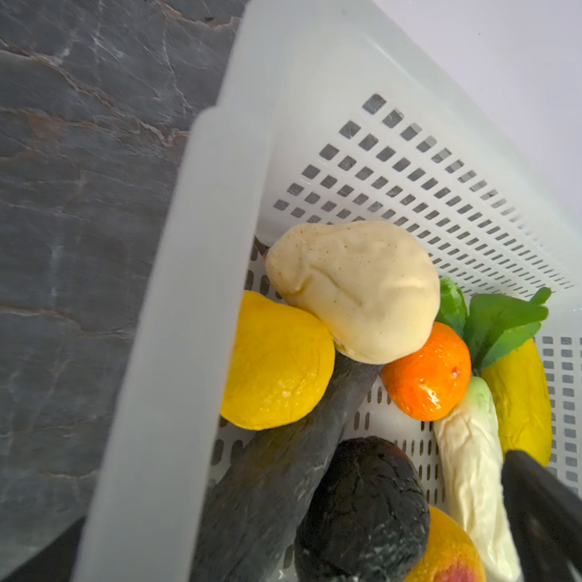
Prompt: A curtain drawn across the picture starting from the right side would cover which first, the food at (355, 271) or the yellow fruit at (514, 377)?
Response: the yellow fruit

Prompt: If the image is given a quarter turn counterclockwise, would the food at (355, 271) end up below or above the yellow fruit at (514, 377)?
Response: below

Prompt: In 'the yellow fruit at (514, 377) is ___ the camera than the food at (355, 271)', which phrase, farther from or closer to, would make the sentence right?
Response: farther from

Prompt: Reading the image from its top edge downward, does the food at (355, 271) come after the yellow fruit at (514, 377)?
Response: no

